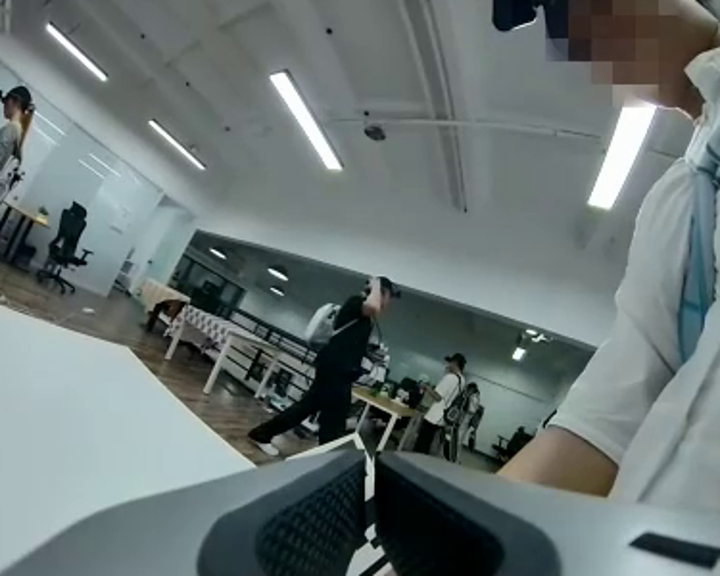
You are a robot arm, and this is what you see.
Input: what depth is pixel (304, 112) at
Output: 2.27 metres
Input: How far is pixel (530, 152) from me, looking through this camera?
Output: 2.32 metres
Input: Could you estimate how far pixel (158, 267) is from the camera?
Output: 5.16 metres
Input: Which is nearer in depth, pixel (381, 181) or pixel (463, 169)?
Output: pixel (463, 169)
